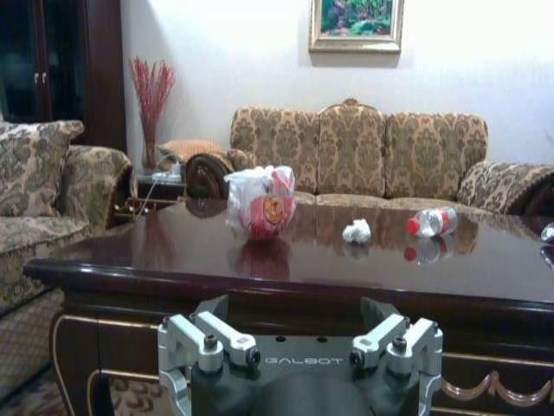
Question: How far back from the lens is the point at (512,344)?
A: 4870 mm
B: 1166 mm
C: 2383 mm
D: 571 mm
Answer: D

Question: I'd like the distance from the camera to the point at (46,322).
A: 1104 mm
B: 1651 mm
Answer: A

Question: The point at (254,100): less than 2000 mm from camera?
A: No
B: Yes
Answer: A

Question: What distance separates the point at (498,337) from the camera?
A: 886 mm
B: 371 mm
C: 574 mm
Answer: C

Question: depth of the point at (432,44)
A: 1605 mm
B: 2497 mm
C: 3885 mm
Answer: B

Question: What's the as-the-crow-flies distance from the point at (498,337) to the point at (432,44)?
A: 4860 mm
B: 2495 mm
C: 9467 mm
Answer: B

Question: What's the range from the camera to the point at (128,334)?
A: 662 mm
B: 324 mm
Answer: A

